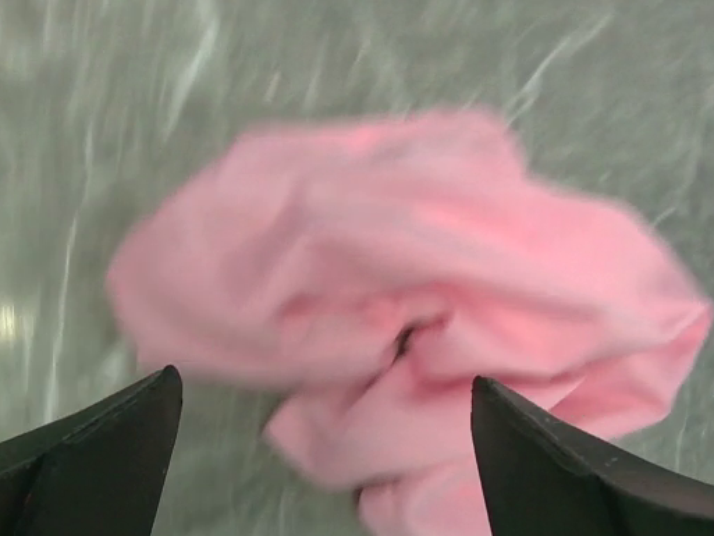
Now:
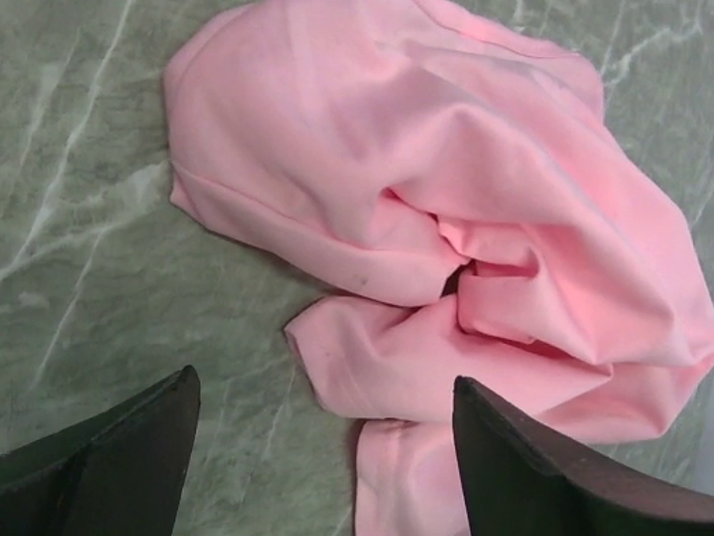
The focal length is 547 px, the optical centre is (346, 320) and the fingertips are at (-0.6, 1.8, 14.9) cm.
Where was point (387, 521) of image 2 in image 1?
out of view
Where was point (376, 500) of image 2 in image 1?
out of view
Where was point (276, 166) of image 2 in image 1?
[194, 323]
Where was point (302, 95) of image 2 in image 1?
[199, 266]
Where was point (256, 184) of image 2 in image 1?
[187, 338]
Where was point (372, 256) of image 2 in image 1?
[300, 358]
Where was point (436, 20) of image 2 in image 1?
[316, 147]
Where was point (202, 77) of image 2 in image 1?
[129, 279]
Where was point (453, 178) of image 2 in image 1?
[342, 275]
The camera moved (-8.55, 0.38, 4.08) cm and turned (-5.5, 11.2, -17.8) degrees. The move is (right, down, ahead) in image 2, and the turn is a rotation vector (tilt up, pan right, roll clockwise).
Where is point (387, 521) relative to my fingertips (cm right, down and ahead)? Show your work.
In image 1: out of view, so can't triangulate
Depth ≈ 29.0 cm
Right of the camera = (x − centre x) × depth / focal length = (387 − 346) × 29.0 / 547 = 2.2 cm
Down from the camera = (y − centre y) × depth / focal length = (521 − 320) × 29.0 / 547 = 10.7 cm
Offset = (right, down, depth) − fingertips = (2.2, 10.7, 29.0) − (-0.6, 1.8, 14.9) = (2.8, 8.9, 14.1) cm
Between the fingers? no
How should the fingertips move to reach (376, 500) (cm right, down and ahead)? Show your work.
In image 1: out of view, so can't triangulate
Depth ≈ 28.4 cm
Right of the camera = (x − centre x) × depth / focal length = (376 − 346) × 28.4 / 547 = 1.6 cm
Down from the camera = (y − centre y) × depth / focal length = (500 − 320) × 28.4 / 547 = 9.3 cm
Offset = (right, down, depth) − fingertips = (1.6, 9.3, 28.4) − (-0.6, 1.8, 14.9) = (2.2, 7.5, 13.5) cm
Between the fingers? no
